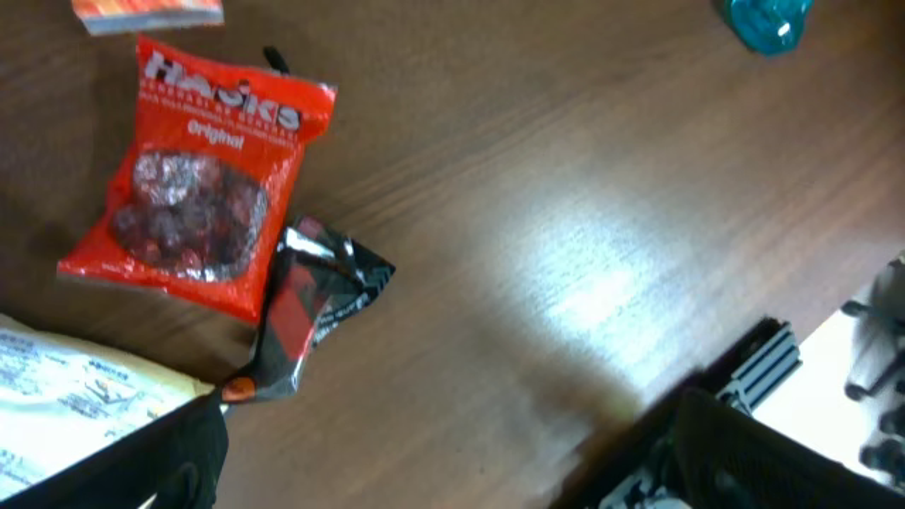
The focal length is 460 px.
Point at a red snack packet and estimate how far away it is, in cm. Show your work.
Location: (184, 238)
Edge pixels: (160, 288), (238, 66)
Apparent span = √((238 − 160)² + (288 − 66)²) = 235 px
Actual span ≈ 14.1 cm
Distance from the camera = focal length × actual span ÷ apparent span = 460 × 14.1 ÷ 235 = 27.6 cm
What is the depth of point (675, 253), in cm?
45.7
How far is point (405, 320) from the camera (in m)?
0.36
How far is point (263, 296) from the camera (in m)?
0.31
